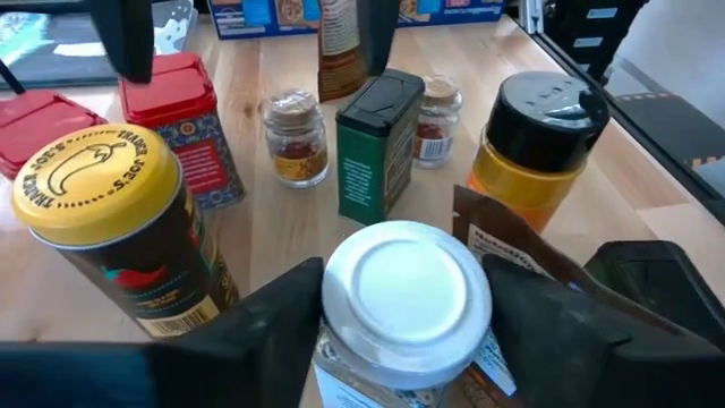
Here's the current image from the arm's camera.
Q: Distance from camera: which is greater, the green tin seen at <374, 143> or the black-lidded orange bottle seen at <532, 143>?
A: The green tin.
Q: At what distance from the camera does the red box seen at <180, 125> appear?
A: 19.8 cm.
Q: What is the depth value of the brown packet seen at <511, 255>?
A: 10.5 cm.
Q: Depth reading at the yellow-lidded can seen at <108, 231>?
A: 11.4 cm.
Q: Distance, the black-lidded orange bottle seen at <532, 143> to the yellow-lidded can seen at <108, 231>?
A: 15.4 cm.
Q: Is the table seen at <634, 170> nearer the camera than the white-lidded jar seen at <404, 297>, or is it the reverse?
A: The white-lidded jar.
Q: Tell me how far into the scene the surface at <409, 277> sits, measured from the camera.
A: 9.5 cm.
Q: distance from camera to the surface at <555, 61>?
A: 39.9 cm.
